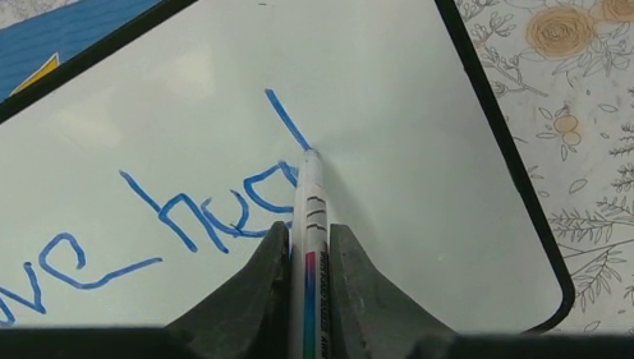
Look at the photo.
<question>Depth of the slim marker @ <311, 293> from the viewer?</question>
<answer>0.117 m</answer>
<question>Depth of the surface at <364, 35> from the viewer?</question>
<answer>0.182 m</answer>
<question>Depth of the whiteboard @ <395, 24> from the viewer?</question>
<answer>0.181 m</answer>
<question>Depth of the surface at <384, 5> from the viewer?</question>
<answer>0.178 m</answer>
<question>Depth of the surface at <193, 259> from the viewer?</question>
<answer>0.222 m</answer>
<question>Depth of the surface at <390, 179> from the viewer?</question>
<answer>0.206 m</answer>
